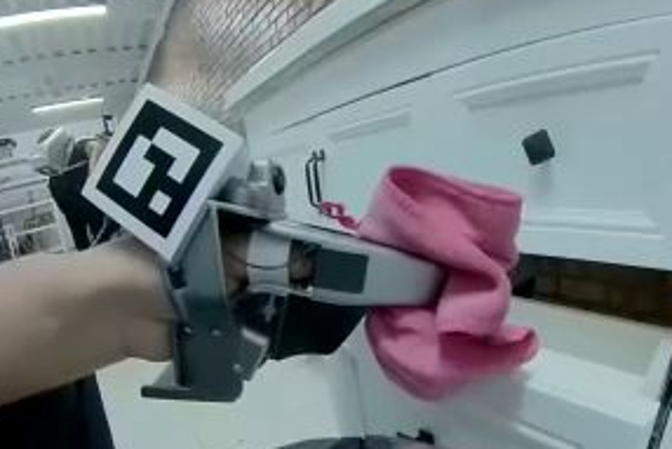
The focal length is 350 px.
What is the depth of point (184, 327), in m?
0.17
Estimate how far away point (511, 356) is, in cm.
17.2
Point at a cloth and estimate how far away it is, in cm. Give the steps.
Pixel: (461, 226)
Edge pixels: (433, 175), (458, 388)
Span in the image = √((458 - 433)² + (388 - 175)²) = 214 px
Real span ≈ 11.0 cm
Distance = focal length · real span / span in the image = 350 · 11.0 / 214 = 18.0 cm
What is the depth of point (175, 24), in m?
2.94
